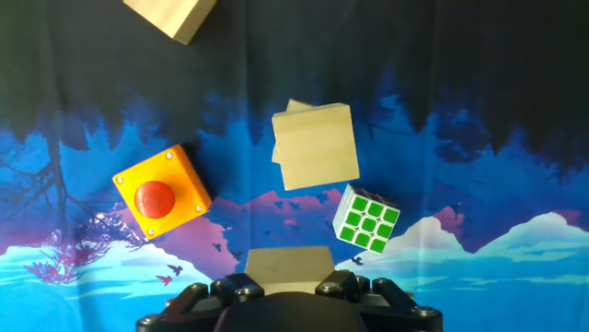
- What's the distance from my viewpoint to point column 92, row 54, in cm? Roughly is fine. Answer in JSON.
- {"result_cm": 48}
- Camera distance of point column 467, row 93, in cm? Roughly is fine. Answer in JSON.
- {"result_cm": 49}
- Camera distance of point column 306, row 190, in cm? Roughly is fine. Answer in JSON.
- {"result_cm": 51}
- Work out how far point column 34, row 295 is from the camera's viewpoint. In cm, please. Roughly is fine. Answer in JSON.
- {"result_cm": 52}
